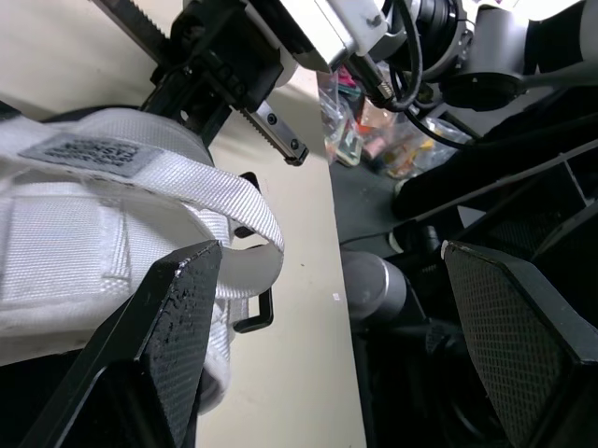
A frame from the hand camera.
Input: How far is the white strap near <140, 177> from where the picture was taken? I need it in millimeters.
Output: 106 mm
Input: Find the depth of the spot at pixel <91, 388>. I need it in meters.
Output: 0.054 m
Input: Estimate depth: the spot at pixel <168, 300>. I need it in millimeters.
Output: 69 mm
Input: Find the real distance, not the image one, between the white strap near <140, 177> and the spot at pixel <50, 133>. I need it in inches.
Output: 1.6 in
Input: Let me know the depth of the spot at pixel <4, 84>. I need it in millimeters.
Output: 174 mm
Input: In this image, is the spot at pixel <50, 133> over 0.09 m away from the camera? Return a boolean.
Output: true
